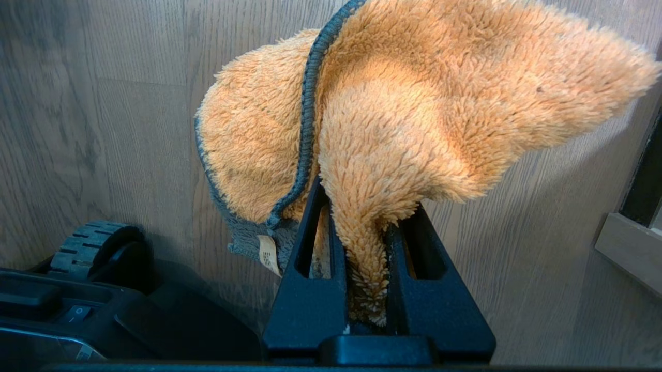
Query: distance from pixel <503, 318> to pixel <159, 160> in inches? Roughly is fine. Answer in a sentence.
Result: The Euclidean distance from pixel <503, 318> to pixel <159, 160> measures 23 inches.
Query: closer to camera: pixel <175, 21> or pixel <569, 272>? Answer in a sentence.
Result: Weighing pixel <175, 21> against pixel <569, 272> for camera distance, the nearer is pixel <175, 21>.
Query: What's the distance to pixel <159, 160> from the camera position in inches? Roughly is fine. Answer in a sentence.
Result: In this image, the depth of pixel <159, 160> is roughly 19 inches.
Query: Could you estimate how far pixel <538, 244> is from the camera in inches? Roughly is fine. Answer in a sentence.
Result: Pixel <538, 244> has a depth from the camera of 19 inches.
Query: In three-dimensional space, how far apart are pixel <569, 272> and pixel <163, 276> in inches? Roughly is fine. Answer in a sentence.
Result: The vector from pixel <569, 272> to pixel <163, 276> has a length of 25 inches.
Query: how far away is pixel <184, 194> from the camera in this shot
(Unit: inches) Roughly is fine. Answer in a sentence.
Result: In camera coordinates, pixel <184, 194> has a depth of 19 inches.
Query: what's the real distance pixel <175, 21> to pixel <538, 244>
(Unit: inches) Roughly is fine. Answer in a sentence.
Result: The vector from pixel <175, 21> to pixel <538, 244> has a length of 23 inches.
